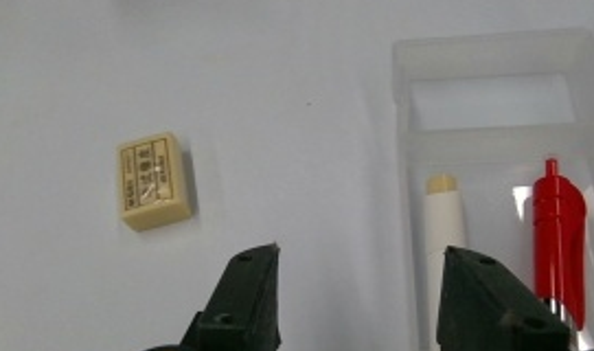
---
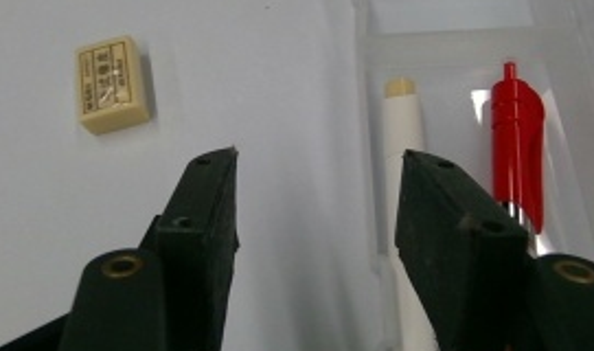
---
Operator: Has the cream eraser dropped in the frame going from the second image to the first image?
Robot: yes
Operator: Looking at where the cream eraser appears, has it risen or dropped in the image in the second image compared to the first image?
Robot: risen
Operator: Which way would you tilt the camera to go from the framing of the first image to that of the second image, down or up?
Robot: down
